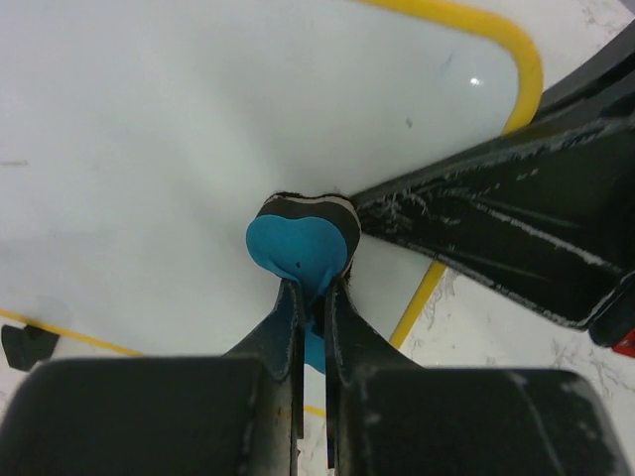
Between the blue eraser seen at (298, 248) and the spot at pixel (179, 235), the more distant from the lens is the spot at pixel (179, 235).
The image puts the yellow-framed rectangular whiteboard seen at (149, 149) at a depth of 148 millimeters.
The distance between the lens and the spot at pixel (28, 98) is 147 millimeters.
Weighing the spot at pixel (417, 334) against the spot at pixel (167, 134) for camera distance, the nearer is the spot at pixel (167, 134).
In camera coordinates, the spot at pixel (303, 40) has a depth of 114 millimeters.
